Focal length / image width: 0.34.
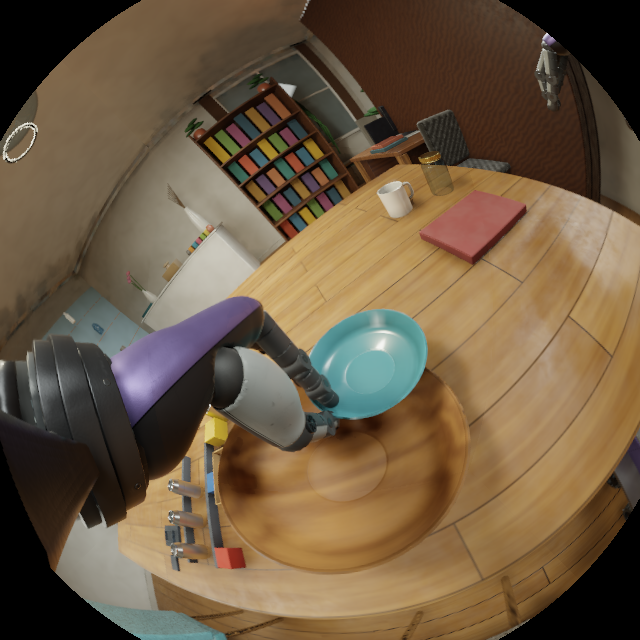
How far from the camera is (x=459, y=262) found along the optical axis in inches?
15.51

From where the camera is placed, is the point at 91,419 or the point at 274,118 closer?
the point at 91,419

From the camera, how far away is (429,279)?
0.421m

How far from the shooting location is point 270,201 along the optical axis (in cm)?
288.1

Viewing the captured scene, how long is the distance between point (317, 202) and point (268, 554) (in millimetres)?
3902

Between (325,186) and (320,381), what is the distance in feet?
10.758

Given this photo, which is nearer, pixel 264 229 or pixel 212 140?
pixel 212 140

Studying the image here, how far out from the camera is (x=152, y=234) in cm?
294.2

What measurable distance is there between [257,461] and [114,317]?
3894 mm

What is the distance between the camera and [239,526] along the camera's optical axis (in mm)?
152

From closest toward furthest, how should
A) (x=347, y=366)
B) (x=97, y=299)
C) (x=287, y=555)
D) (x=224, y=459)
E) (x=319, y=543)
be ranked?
(x=287, y=555), (x=319, y=543), (x=224, y=459), (x=347, y=366), (x=97, y=299)

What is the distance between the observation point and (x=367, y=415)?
0.224 metres

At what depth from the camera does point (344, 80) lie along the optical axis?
2226mm

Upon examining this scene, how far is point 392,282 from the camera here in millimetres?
482

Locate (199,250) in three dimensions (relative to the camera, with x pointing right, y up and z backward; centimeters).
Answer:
(-171.5, 98.9, -271.4)

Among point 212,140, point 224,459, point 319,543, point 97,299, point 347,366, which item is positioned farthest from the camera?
point 97,299

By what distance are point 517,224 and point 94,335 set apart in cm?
403.8

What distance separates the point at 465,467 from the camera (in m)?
0.139

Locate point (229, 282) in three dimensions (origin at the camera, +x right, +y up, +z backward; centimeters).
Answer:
(-137.4, 56.9, -312.9)

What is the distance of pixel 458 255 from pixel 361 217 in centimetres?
48.8

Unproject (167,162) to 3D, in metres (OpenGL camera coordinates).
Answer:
(-2.516, 2.598, -2.357)

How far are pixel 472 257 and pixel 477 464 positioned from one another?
0.365 m
